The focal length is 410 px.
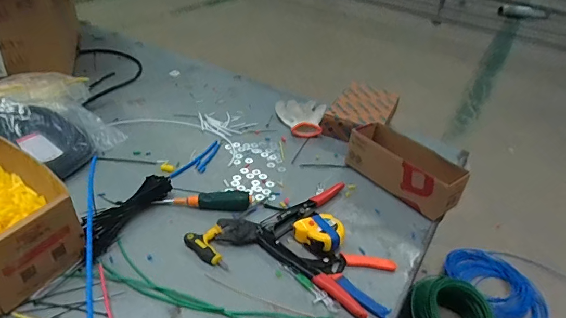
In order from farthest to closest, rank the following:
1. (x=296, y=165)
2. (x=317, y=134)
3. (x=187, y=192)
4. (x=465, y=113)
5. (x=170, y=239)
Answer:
(x=465, y=113)
(x=317, y=134)
(x=296, y=165)
(x=187, y=192)
(x=170, y=239)

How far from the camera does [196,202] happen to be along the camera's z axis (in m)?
0.732

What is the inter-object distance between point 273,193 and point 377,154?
225mm

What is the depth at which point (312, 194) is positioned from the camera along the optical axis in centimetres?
80.8

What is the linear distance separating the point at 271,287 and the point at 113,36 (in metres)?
1.154

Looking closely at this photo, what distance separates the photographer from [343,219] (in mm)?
750

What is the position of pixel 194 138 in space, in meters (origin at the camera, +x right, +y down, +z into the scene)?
(-0.201, -0.047, 0.939)

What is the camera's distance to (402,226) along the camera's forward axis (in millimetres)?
758

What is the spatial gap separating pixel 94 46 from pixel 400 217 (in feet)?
3.648

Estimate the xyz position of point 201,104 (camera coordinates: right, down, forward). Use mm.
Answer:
(-211, -141, 1076)

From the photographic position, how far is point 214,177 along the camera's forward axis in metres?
0.829

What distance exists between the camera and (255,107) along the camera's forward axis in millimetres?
1097

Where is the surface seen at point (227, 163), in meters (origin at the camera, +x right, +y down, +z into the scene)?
(-0.118, 0.009, 0.871)

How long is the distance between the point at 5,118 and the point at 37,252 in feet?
1.199

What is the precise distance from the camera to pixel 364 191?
83.6 centimetres

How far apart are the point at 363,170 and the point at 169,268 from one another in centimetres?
45.0

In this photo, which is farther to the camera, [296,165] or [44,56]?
[44,56]

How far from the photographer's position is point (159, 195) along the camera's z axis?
0.739m

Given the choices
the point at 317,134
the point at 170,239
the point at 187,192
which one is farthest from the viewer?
the point at 317,134

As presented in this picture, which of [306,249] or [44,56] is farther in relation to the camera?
[44,56]

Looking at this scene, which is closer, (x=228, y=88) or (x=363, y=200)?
(x=363, y=200)

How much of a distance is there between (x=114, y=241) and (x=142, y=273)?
8.5 centimetres

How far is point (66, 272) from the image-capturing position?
23.10 inches
